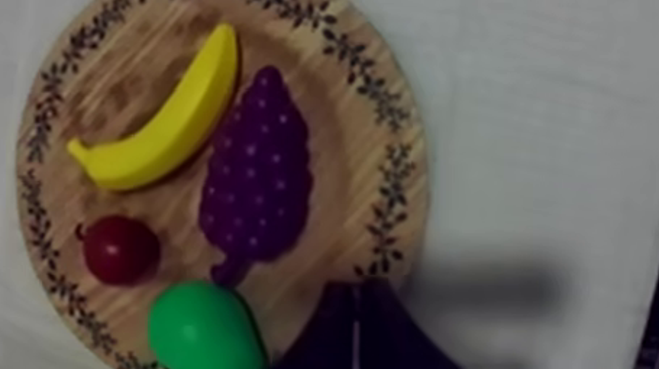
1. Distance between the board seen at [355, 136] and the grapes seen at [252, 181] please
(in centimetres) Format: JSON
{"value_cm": 7.6}
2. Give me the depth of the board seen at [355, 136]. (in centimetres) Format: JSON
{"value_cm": 36.2}
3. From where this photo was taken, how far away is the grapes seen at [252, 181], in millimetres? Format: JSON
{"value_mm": 330}
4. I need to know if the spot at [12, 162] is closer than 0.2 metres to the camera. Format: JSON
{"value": false}
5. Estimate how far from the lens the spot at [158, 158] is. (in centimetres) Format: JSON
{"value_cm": 35.8}
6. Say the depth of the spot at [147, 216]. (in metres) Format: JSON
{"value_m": 0.400}
